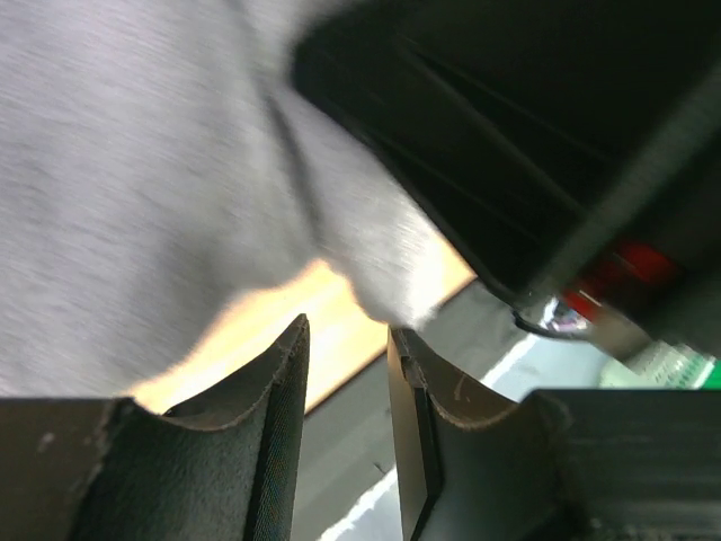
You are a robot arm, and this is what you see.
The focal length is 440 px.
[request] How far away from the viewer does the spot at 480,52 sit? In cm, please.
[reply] 7.7
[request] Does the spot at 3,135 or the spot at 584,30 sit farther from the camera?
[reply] spot at 3,135
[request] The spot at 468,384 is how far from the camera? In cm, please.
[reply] 8.9
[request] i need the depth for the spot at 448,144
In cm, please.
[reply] 8.8
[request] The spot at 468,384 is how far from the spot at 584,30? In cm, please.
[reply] 6.4
